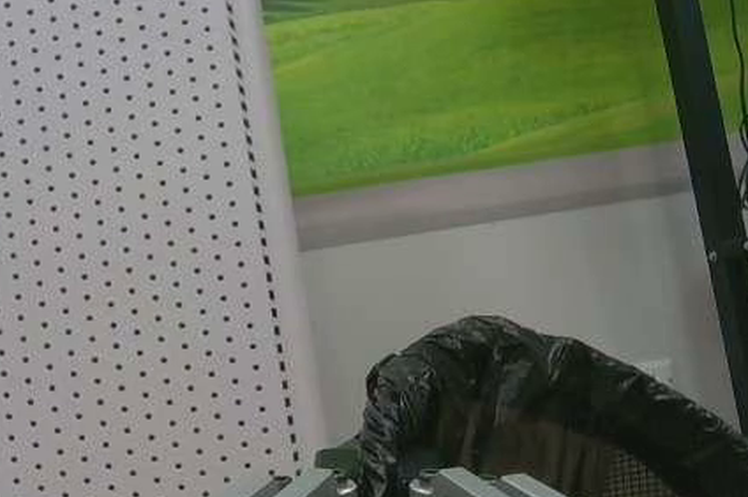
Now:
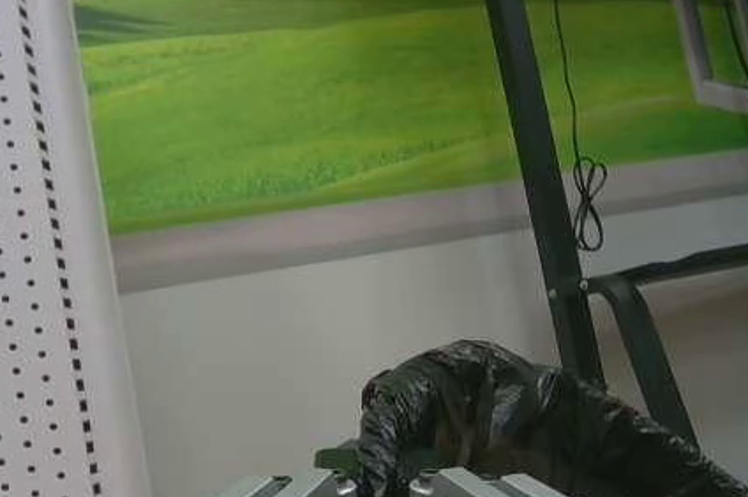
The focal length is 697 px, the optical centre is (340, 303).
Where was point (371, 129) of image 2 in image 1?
[524, 94]
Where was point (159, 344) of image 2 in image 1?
[320, 300]
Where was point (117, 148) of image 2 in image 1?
[283, 120]
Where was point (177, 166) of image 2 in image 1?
[337, 135]
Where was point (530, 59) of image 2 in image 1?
[694, 14]
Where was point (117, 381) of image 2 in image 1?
[304, 312]
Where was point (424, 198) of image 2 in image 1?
[577, 161]
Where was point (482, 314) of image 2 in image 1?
[636, 278]
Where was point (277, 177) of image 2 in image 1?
[431, 143]
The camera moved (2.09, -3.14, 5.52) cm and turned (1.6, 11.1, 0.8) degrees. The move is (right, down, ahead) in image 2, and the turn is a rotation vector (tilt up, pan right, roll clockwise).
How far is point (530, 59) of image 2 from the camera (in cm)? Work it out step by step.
Same point in image 1: (694, 14)
Lens distortion: small
Without the rotation = (694, 14) rotated by (-1.6, -11.1, -0.8) degrees = (531, 53)
Shift in y = 53 - 59 = -6 px, too small to triangulate
Depth: about 100.9 cm
